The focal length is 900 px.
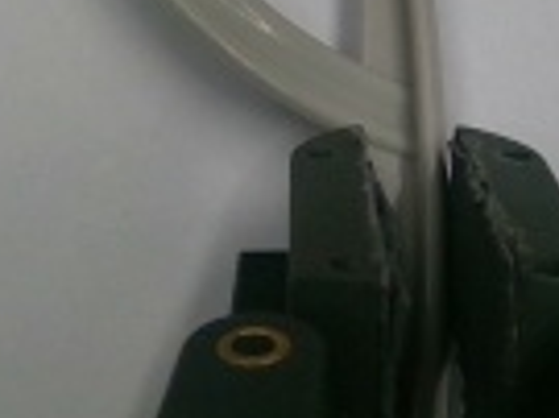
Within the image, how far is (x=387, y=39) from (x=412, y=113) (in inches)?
0.45

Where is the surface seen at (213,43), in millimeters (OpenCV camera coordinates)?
(-7, -18, 99)

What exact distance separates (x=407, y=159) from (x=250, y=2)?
25 millimetres

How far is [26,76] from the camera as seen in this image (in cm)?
12.6

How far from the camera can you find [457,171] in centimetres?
9.2

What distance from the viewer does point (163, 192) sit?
0.111 meters

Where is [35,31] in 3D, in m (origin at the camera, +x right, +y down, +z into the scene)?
(-0.033, -0.024, 0.121)

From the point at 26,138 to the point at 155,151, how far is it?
27mm

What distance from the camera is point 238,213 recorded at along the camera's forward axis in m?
0.098

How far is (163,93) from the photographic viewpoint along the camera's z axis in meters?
0.106

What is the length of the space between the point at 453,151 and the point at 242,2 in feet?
0.094

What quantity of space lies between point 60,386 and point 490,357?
5.6cm

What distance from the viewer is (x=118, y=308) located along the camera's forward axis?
113 millimetres

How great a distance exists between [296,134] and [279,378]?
4.0 cm

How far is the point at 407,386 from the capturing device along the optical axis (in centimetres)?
8.9

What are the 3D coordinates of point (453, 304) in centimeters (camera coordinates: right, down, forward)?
(1.8, 0.9, 9.0)

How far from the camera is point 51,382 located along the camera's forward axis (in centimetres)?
11.1

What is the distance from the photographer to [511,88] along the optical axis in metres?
0.123
